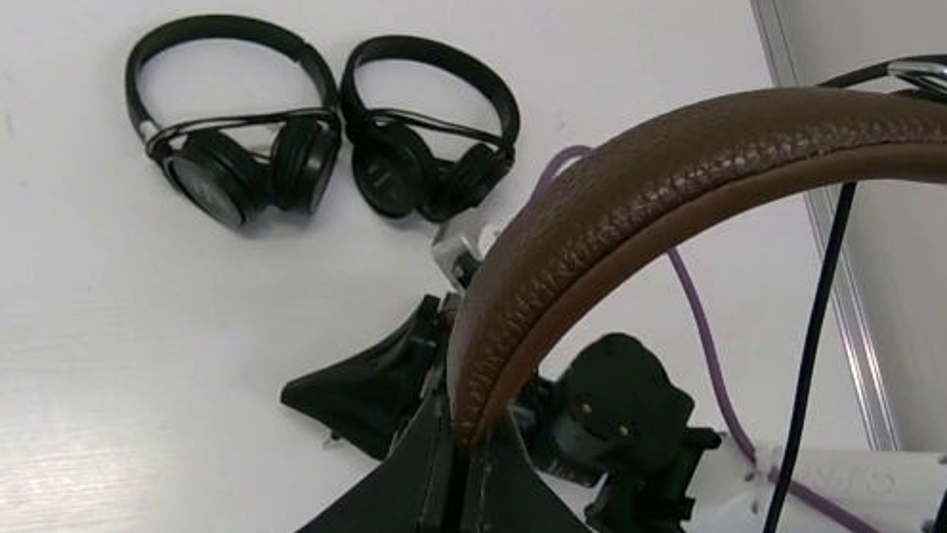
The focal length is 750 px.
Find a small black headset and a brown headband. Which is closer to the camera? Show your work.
Small black headset: at (214, 170), depth ≈ 48.0 cm
Brown headband: at (711, 161), depth ≈ 10.5 cm
Depths: 10.5 < 48.0
Closer to the camera: brown headband
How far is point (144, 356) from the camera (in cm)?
49.2
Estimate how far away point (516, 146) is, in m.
0.662
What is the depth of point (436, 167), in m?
0.556
